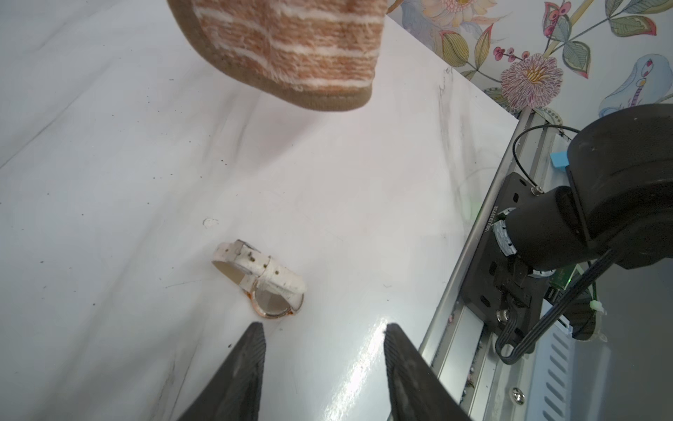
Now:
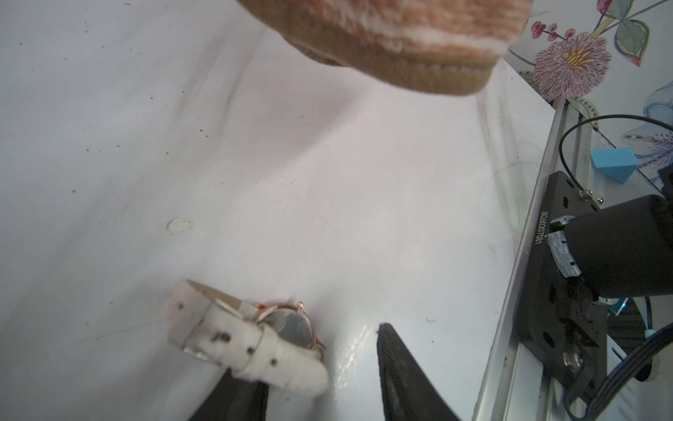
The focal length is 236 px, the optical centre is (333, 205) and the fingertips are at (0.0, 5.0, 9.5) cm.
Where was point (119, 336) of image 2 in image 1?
[178, 287]
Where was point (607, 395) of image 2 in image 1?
[530, 340]
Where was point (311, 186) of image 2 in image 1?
[298, 193]
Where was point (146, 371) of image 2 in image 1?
[194, 308]
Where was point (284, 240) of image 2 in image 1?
[278, 230]
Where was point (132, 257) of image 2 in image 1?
[182, 242]
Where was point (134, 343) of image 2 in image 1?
[186, 292]
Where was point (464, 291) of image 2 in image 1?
[417, 266]
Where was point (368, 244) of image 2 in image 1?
[340, 233]
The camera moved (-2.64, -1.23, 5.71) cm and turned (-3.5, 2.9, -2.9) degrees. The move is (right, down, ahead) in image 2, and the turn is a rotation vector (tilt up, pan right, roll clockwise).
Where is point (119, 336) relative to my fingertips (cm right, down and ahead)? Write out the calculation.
In image 1: (178, 287)
Lens distortion: small
Without the rotation = (178, 287) rotated by (3.5, -2.9, 2.9) degrees = (160, 265)
Disparity in y = 265 - 336 = -71 px
Pixels from centre = 265 - 205 = 60 px
Depth = (focal length * move down - pixels from centre * move ahead) / disparity = (236 * (-1.23) - 60 * 5.71) / (-71) = (-290.28 - 342.6) / (-71) = -632.88 / (-71) = 8.9 cm
Right of the camera ≈ -8.1 cm
Down from the camera ≈ 4.6 cm
From the fingertips = (right, down, depth) - fingertips = (-8.1, 4.6, 8.9) - (0.0, 5.0, 9.5) = (-8.1, -0.4, -0.6) cm
Would closing now pinch that exact spot? no
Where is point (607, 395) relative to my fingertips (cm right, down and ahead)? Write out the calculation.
In image 1: (530, 340)
Lens distortion: small
Without the rotation = (530, 340) rotated by (3.5, -2.9, 2.9) degrees = (499, 326)
Disparity in x = 499 - 607 = -108 px
Pixels from centre = 499 - 333 = 166 px
Depth = (focal length * move right - pixels from centre * move ahead) / disparity = (236 * (-2.64) - 166 * 5.71) / (-108) = (-623.04 - 947.86) / (-108) = -1570.9 / (-108) = 14.5 cm
Right of the camera ≈ 16.9 cm
Down from the camera ≈ 10.9 cm
From the fingertips = (right, down, depth) - fingertips = (16.9, 10.9, 14.5) - (0.0, 5.0, 9.5) = (16.9, 5.9, 5.0) cm
Would closing now pinch that exact spot? no
